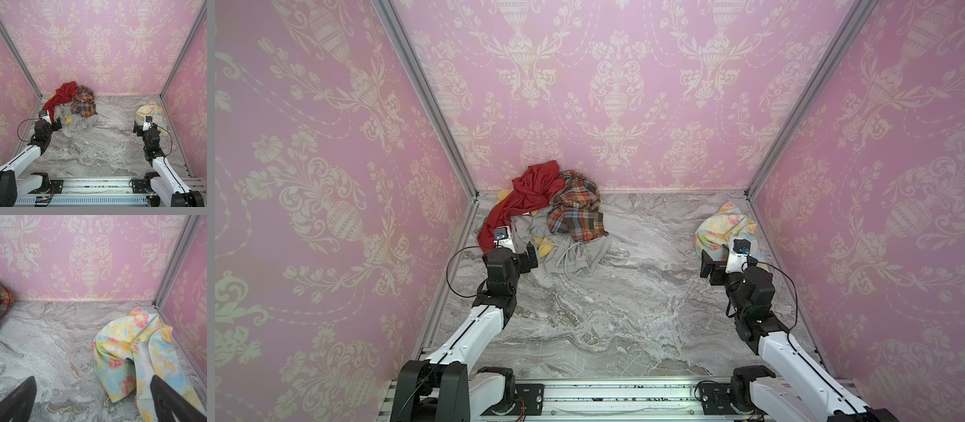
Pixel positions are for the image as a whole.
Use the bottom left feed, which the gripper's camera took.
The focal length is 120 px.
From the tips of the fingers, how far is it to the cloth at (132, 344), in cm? Approx. 23.0 cm
